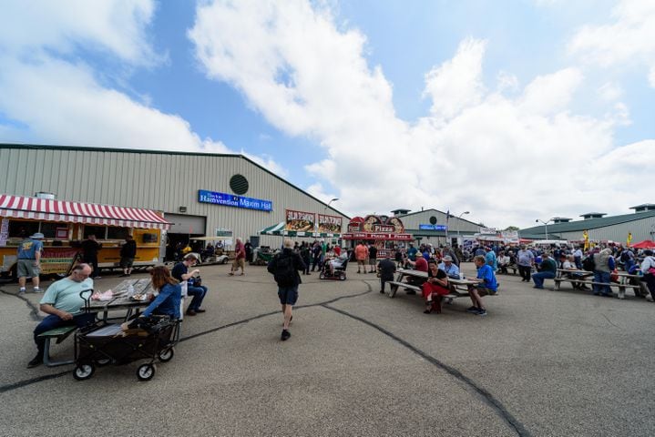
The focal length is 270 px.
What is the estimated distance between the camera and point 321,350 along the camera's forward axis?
427 cm

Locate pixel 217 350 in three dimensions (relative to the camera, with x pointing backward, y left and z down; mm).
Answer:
(-4266, 1741, 2079)

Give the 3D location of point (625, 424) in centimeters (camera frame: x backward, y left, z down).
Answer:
(-258, -285, 197)

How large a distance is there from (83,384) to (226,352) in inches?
65.4

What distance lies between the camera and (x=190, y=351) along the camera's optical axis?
165 inches

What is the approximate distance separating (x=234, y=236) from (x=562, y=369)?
23.5m

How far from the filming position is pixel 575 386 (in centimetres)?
328

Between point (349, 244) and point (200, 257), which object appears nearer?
point (200, 257)

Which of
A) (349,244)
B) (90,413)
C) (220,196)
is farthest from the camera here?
(349,244)

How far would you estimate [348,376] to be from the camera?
3.47 meters

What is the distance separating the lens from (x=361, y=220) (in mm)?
24188

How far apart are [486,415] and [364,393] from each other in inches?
48.7

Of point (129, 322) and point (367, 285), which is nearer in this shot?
point (129, 322)

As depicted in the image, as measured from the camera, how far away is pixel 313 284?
10.6 metres

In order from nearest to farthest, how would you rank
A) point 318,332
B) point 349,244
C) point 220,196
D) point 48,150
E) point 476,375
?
point 476,375 → point 318,332 → point 48,150 → point 220,196 → point 349,244

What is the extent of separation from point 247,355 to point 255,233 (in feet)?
73.4

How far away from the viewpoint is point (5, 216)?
936cm

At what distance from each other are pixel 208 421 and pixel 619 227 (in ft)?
225

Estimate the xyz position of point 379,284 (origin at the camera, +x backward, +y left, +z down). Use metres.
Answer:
(-10.99, -2.11, 2.69)

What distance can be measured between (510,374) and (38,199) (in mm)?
15931

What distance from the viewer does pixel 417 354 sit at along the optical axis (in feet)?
13.8

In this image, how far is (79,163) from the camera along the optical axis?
17.6 meters

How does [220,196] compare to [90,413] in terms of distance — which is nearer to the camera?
[90,413]
